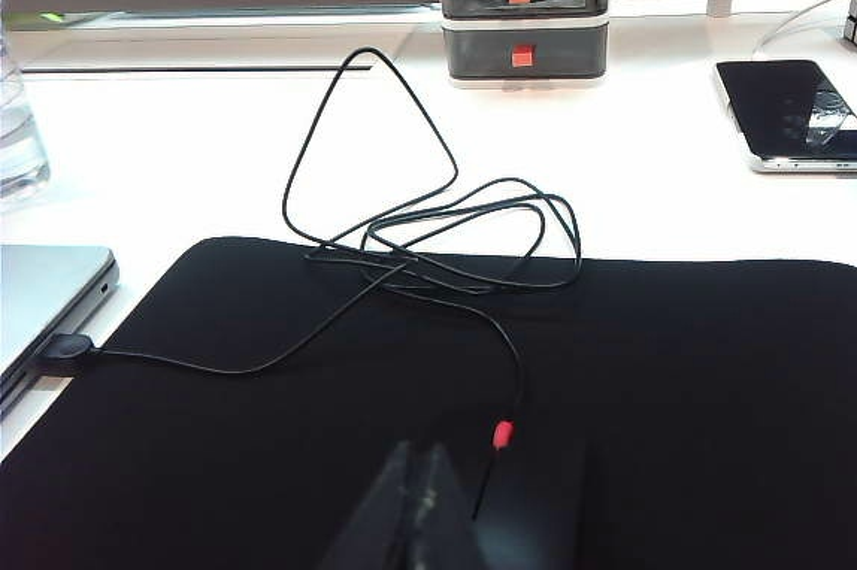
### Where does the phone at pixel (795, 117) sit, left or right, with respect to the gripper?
Right.

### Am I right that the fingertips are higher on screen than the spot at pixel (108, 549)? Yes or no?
Yes.

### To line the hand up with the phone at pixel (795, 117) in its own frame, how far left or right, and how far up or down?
Right: 20.3 centimetres, down: 9.9 centimetres.

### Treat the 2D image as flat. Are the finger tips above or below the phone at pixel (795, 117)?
Below.

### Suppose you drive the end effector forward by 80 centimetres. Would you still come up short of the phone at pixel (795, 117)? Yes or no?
No.

